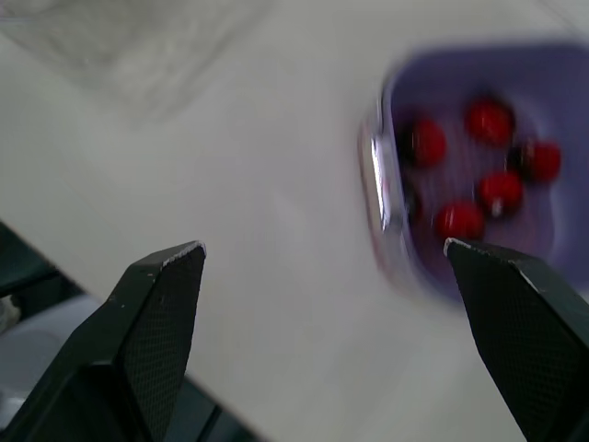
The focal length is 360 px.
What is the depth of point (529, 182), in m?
0.246
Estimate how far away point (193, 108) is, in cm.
25.1
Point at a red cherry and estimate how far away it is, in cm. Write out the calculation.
Location: (461, 218)
Edges: (434, 221), (483, 219)
Size in the image = sqrt((483 - 434)**2 + (221 - 219)**2) = 49 px
True size ~ 3.2 cm
Distance from the camera = focal length * true size / size in the image = 360 * 3.2 / 49 = 23.5 cm
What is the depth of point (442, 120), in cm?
24.6
